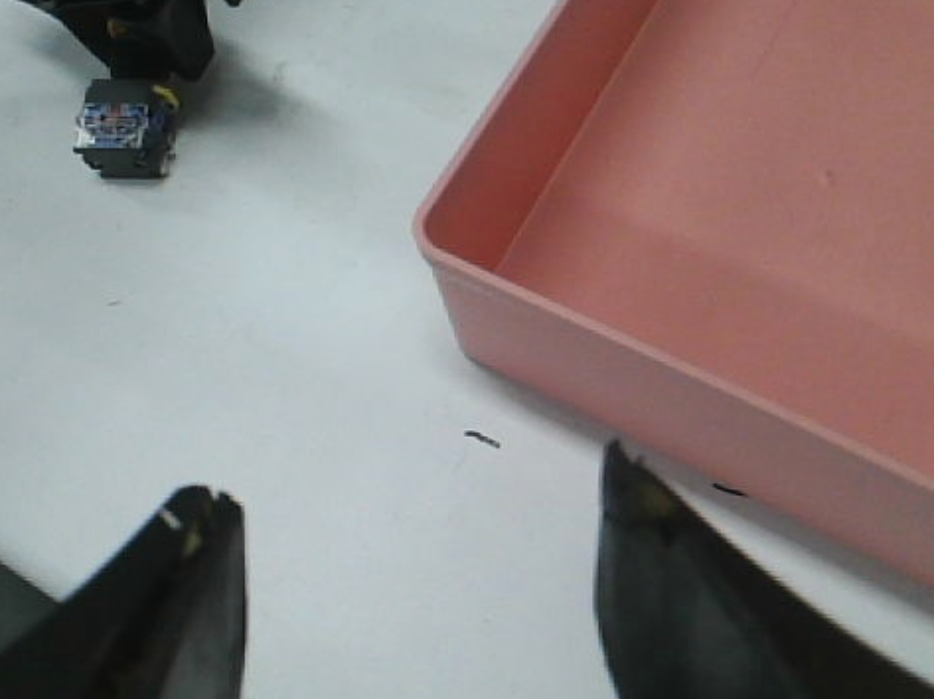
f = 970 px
[request] Measured side to side, is the button at 127,123 larger than 0.8 inches? (yes/no)
[reply] yes
[request] Please tell me the depth of the button at 127,123 as seen from the camera.
[reply] 17.9 inches
[request] Not the pixel distance, the real one: how far is the bin at 559,328 from the button at 127,123?
[reply] 9.5 inches
[request] Where along the depth axis is the bin at 559,328, counting from the camera?
[reply] 12.6 inches
